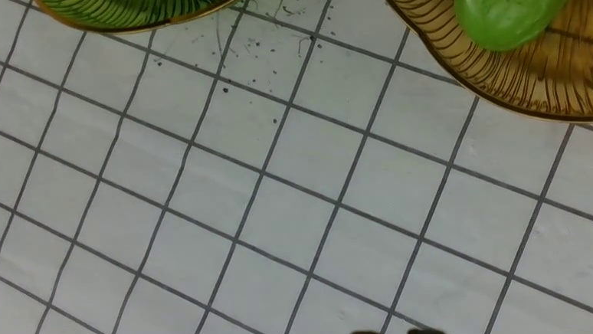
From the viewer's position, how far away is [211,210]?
15.56 inches

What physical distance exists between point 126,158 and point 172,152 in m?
0.030

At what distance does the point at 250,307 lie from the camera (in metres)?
0.378

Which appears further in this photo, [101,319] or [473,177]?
[101,319]

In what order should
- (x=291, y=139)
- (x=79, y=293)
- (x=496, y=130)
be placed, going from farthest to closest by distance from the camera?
1. (x=79, y=293)
2. (x=291, y=139)
3. (x=496, y=130)

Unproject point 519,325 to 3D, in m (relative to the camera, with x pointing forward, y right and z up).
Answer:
(0.326, 0.108, -0.077)

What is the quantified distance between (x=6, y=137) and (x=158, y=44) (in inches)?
4.63

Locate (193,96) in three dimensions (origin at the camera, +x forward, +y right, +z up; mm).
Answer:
(410, -58, 40)

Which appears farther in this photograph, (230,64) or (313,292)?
(230,64)

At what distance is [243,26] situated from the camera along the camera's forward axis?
1.330ft

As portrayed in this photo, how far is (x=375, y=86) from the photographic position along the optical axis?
0.373m

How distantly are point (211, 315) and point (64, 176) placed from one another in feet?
0.421

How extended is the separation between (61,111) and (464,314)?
0.270m

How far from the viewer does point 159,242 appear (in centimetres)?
40.4

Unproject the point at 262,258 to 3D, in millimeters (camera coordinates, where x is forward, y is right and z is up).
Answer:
(380, -18, -50)

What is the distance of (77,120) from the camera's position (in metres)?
0.438

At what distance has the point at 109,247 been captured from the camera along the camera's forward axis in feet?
1.366

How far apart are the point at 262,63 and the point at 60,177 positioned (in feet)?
0.471

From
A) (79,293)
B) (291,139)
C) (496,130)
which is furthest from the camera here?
(79,293)

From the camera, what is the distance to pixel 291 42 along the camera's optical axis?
39.3cm

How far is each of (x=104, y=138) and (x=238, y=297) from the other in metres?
0.129

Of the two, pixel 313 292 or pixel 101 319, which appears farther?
pixel 101 319

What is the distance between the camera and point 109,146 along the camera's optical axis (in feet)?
1.400
